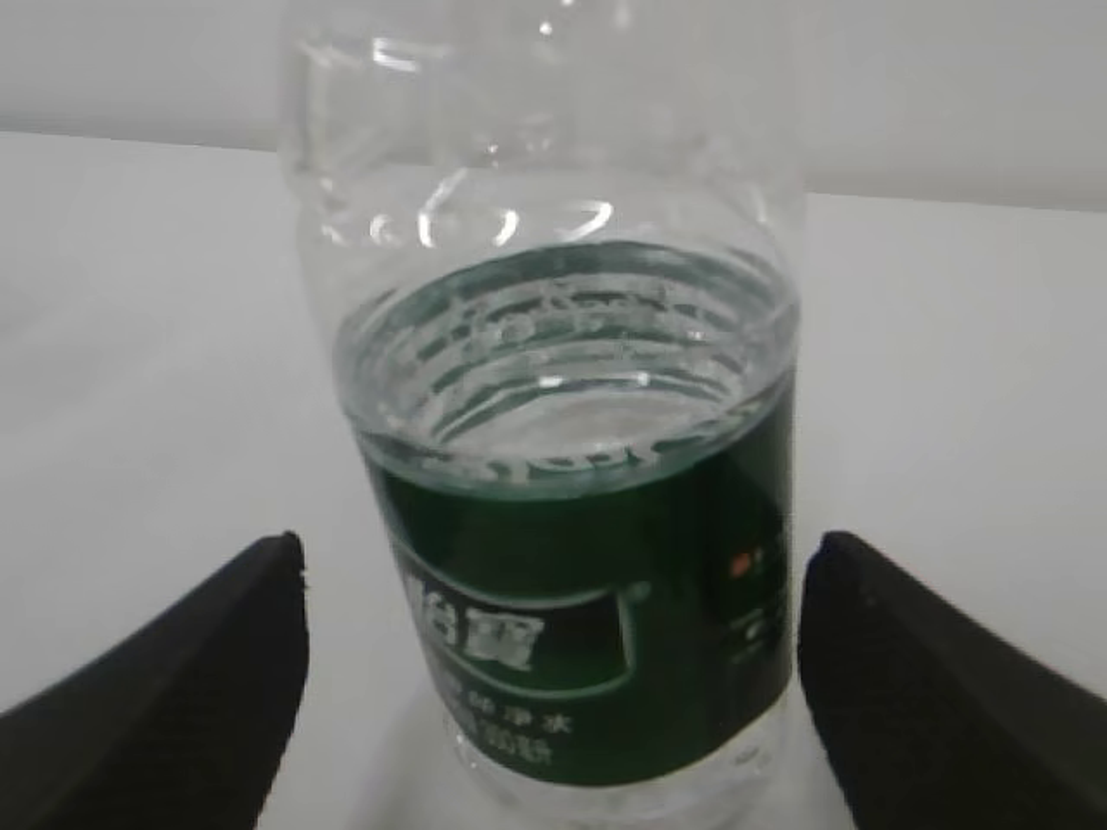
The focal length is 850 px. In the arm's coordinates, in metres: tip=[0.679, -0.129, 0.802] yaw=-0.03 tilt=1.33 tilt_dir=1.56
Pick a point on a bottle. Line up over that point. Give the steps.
Bottle: pixel (550, 194)
Going straight down, the gripper lands at: (563, 743)
Gap right in the picture ≈ 0.001 m
Gap up in the picture ≈ 0.261 m
Picture right, in the arm's axes = (cos(yaw), sin(yaw)) = (cos(-0.03), sin(-0.03)) = (1.000, -0.030)
Picture up, in the arm's axes = (-sin(yaw), cos(yaw)) = (0.030, 1.000)
Move = gap right × picture right + gap up × picture up = 0.001 × (1.000, -0.030) + 0.261 × (0.030, 1.000) = (0.009, 0.261) m
Goal = tip + move = (0.679, -0.129) + (0.009, 0.261) = (0.688, 0.132) m
Distance to move = √(0.009² + 0.261²) = 0.261 m
Already lined up (within 0.02 m)? 0.261 ≥ 0.02, so no
